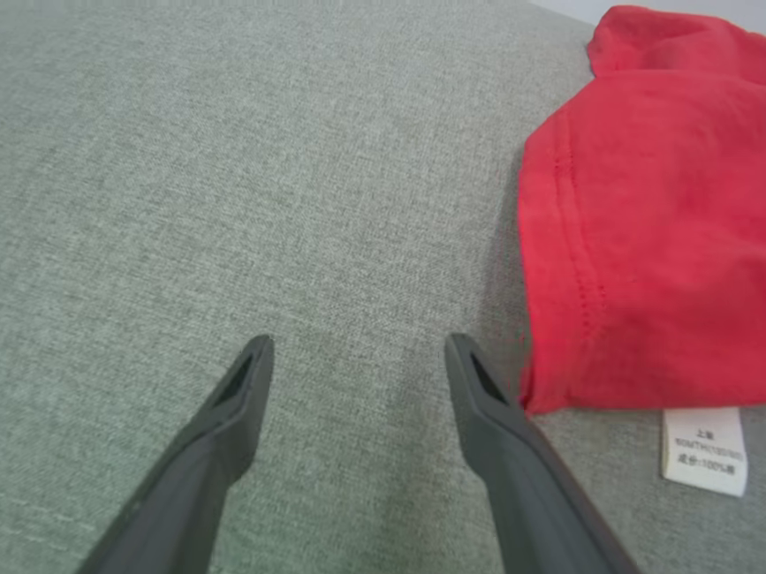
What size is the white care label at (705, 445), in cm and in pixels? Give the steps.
Physical size ≈ 2.3 cm
Endpoints: (705, 409), (705, 488)
Size in the image = 488 - 409 = 79 px
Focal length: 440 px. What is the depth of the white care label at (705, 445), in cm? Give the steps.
Distance = focal length × physical size / size in the image = 440 × 2.3 / 79 = 12.8 cm
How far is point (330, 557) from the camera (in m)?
0.101
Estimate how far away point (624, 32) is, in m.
0.232
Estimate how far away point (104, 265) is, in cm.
12.2
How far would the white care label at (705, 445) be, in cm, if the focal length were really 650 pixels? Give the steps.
Distance = focal length × physical size / size in the image = 650 × 2.3 / 79 = 18.9 cm
